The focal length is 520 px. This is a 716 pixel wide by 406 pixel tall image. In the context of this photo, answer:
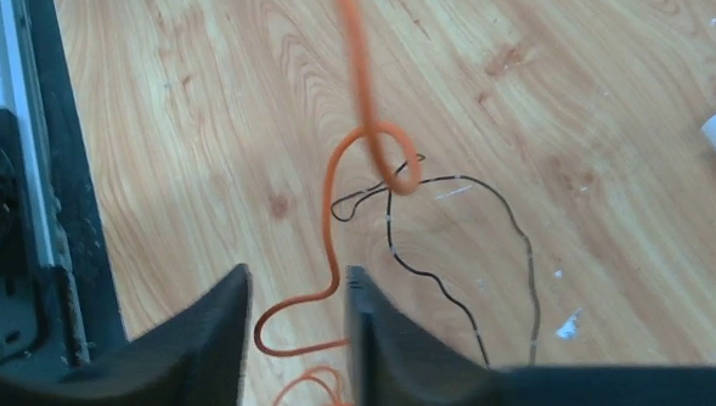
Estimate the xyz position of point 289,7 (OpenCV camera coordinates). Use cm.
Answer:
(-5.1, -14.5, 38.6)

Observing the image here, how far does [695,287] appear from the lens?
0.868 feet

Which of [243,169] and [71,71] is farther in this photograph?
[71,71]

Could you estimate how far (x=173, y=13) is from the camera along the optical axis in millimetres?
406

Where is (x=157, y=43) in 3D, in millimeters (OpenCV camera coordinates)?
(-156, -124, 396)

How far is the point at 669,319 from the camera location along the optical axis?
0.261 metres

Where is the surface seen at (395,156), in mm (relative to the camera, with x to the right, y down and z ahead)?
(22, -28, 321)

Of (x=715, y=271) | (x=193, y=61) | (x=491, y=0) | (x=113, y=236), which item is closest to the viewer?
(x=715, y=271)

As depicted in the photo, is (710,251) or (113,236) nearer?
(710,251)

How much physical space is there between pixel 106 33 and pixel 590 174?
372mm

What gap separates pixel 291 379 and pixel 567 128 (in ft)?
0.692

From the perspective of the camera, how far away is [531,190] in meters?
0.299

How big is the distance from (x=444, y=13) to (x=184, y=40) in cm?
19.4

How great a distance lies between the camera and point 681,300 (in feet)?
0.863

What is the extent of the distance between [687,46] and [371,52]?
0.616ft

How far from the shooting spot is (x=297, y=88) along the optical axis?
35.5 centimetres

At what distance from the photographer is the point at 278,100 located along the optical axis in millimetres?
354

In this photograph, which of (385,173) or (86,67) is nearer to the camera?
(385,173)

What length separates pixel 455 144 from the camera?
31.8 centimetres

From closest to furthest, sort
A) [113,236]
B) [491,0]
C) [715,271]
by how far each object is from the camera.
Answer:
[715,271] < [113,236] < [491,0]

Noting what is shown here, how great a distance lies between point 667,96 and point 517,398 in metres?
0.328

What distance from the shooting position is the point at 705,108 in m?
0.302

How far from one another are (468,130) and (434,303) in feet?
0.352
